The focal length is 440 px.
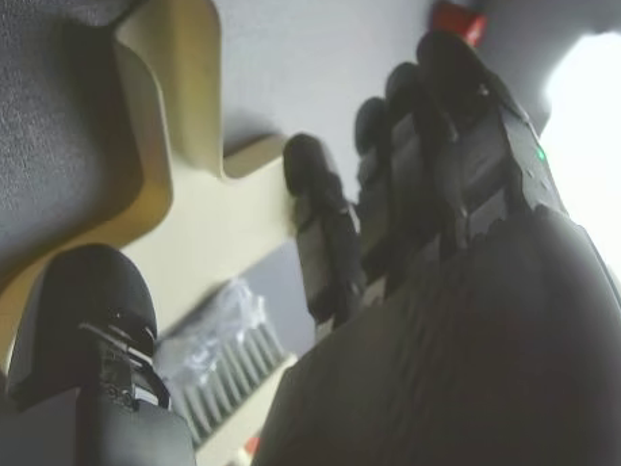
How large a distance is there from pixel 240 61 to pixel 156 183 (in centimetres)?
6.2

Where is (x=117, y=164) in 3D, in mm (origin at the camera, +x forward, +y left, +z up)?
(180, 72, 26)

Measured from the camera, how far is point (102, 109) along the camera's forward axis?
0.163 meters

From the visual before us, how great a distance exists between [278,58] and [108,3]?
0.276 feet

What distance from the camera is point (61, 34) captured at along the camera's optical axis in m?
0.139

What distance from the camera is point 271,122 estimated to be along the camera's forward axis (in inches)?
9.28

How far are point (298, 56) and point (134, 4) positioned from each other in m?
0.089

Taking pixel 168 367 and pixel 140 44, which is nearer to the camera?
pixel 140 44

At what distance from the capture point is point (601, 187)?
1.254ft

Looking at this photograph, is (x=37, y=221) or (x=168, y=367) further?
(x=168, y=367)

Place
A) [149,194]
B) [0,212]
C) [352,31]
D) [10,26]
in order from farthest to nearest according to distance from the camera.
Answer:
[352,31] > [149,194] > [0,212] > [10,26]

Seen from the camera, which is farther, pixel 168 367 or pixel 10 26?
pixel 168 367

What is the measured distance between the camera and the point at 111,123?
16.8 cm

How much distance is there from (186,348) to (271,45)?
0.571 feet

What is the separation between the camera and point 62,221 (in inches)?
6.94

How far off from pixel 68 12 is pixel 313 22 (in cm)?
11.3

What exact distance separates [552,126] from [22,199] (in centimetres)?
39.0

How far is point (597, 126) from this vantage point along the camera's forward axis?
0.351 metres

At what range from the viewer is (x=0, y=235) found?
162mm

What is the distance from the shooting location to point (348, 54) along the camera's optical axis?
10.06 inches

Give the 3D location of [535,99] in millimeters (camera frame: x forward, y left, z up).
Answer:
(372, -200, 119)

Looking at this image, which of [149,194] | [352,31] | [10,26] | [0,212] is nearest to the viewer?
[10,26]

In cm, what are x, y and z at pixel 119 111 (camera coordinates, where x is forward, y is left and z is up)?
(16.8, 6.7, 4.3)
